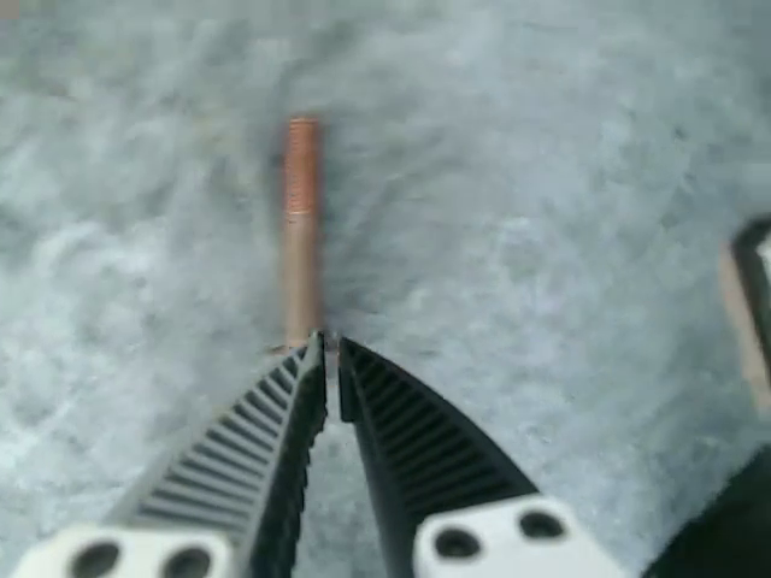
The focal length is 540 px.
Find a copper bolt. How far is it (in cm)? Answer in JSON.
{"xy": [299, 229], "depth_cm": 15.0}
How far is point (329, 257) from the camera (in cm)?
15.4
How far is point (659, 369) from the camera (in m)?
0.157
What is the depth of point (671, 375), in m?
0.157
